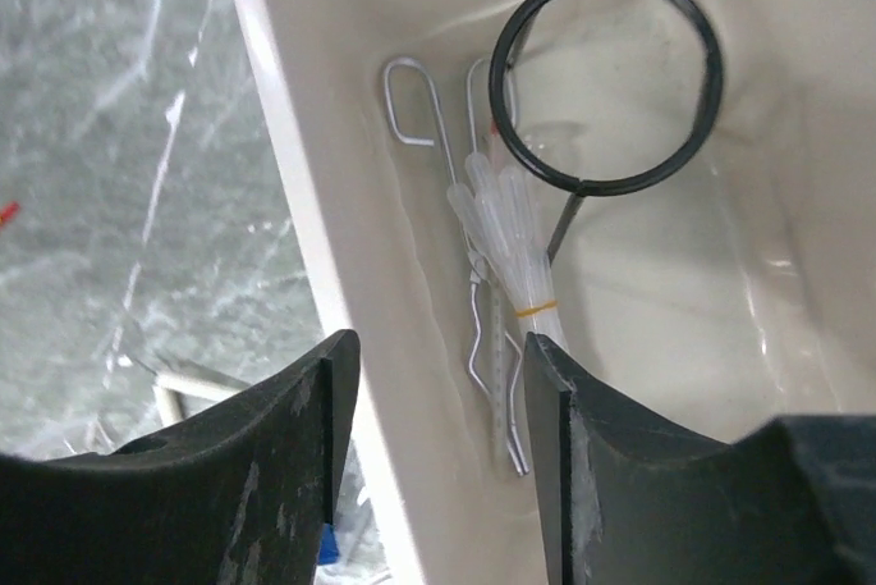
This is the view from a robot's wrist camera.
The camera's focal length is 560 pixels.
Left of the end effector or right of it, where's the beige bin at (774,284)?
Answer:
right
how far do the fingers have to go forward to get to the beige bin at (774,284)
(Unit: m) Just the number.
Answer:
0.108
